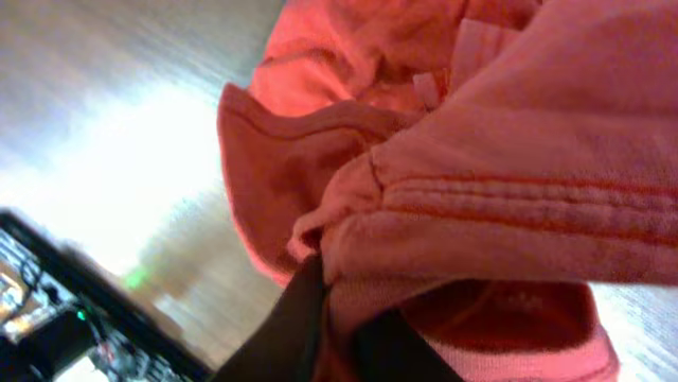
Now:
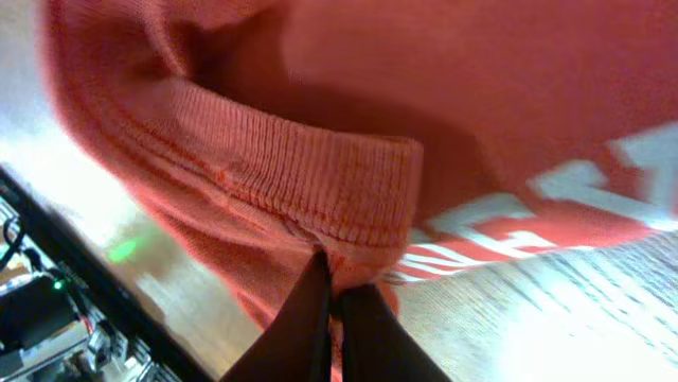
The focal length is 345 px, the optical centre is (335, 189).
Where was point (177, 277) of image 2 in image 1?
[198, 291]
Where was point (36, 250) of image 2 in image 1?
[54, 285]
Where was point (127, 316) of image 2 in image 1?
[143, 337]
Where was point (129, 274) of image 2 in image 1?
[147, 297]
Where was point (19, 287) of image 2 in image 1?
[39, 320]
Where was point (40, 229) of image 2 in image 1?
[56, 265]
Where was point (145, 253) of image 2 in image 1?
[165, 273]
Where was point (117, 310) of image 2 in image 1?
[134, 332]
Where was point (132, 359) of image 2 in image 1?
[149, 376]
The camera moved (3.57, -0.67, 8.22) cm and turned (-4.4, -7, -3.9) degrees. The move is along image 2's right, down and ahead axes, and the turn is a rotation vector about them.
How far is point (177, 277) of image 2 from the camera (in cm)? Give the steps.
Same point in image 1: (198, 291)
Lens distortion: small
Corrected for the turn = (198, 291) rotated by (4.4, 7, 3.9) degrees = (241, 252)
Disparity in x = 241 - 177 = 64 px
Pixels from centre = 241 - 335 = -94 px
Depth = (focal length · move right - pixels from centre · move ahead) / disparity = (345 · 3.57 - (-94) · 8.22) / 64 = (1231.65 - (-772.68)) / 64 = 2004.33 / 64 = 31.3 cm
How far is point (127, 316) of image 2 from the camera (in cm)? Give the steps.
Same point in image 1: (143, 337)
Lens distortion: small
Corrected for the turn = (143, 337) rotated by (4.4, 7, 3.9) degrees = (191, 288)
Disparity in x = 191 - 127 = 64 px
Pixels from centre = 191 - 335 = -144 px
Depth = (focal length · move right - pixels from centre · move ahead) / disparity = (345 · 3.57 - (-144) · 8.22) / 64 = (1231.65 - (-1183.68)) / 64 = 2415.33 / 64 = 37.7 cm
